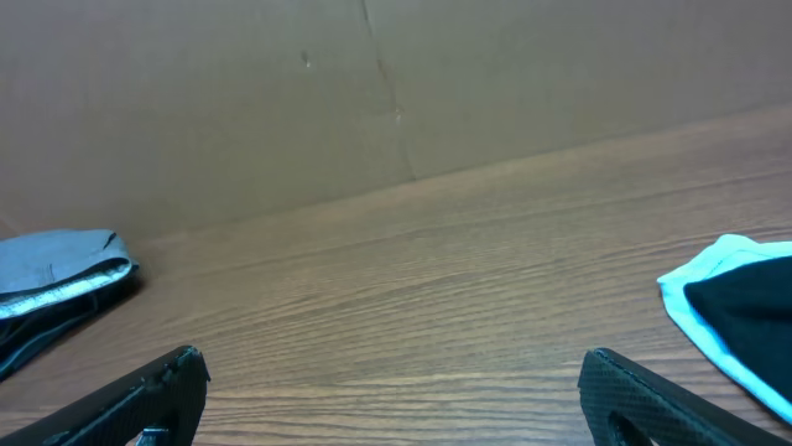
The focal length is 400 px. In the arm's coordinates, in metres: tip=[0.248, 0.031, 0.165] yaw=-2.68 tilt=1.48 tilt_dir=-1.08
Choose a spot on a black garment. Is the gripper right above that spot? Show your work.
Black garment: pixel (740, 299)
Spot straight below the gripper: below the image
Gap right in the image ≈ 0.192 m
Gap up in the image ≈ 0.139 m
Image right, in the arm's axes = (cos(yaw), sin(yaw)) = (cos(-2.68), sin(-2.68)) = (-0.895, -0.445)
Image up, in the arm's axes = (-sin(yaw), cos(yaw)) = (0.445, -0.895)
Move = gap right × image right + gap up × image up = 0.192 × (-0.895, -0.445) + 0.139 × (0.445, -0.895) = (-0.110, -0.210) m
New position = tip + move = (0.248, 0.031) + (-0.110, -0.210) = (0.138, -0.179) m
Distance to move = √((-0.110)² + (-0.210)²) = 0.237 m
Lined up (within 0.02 m)? 0.237 ≥ 0.02, so no
